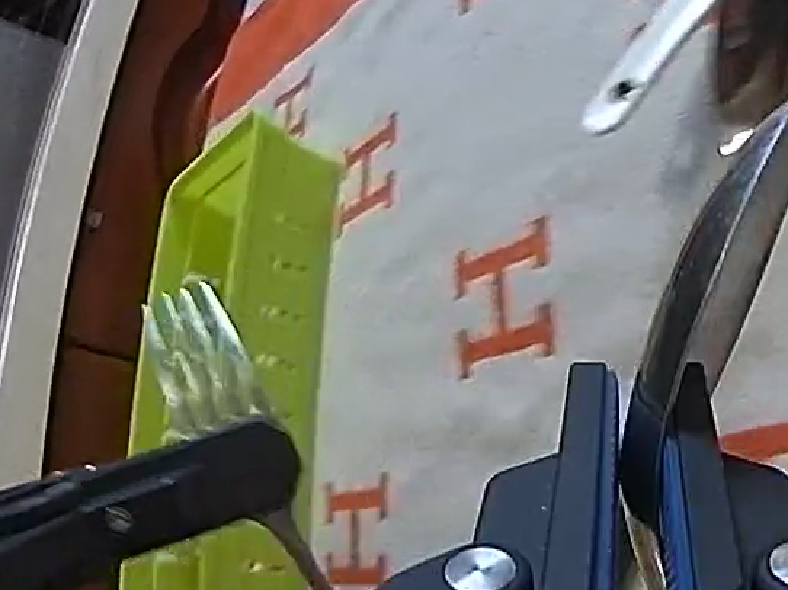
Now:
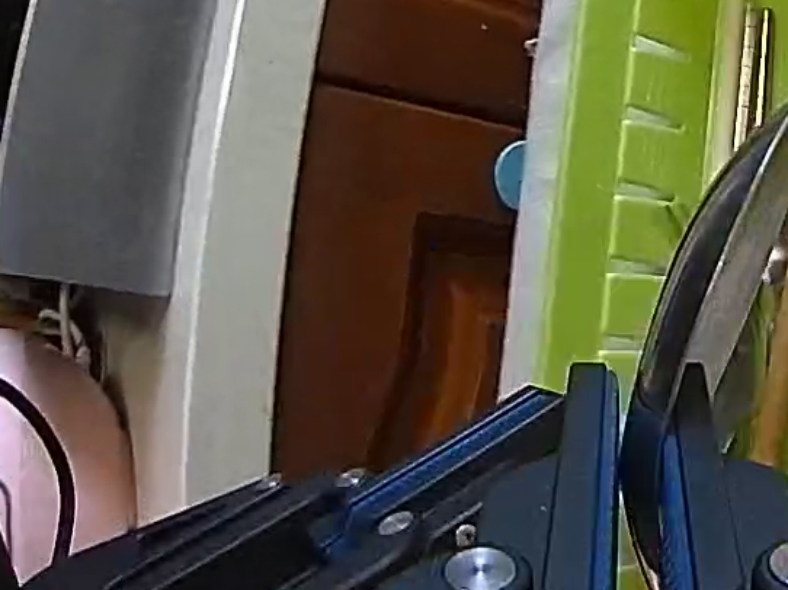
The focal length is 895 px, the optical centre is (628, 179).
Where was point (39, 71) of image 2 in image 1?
out of view
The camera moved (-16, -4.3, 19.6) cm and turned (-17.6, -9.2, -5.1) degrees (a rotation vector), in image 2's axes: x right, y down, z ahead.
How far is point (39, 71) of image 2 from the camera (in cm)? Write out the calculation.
Match in image 1: out of view, so can't triangulate
Depth by eye ≈ 33.6 cm
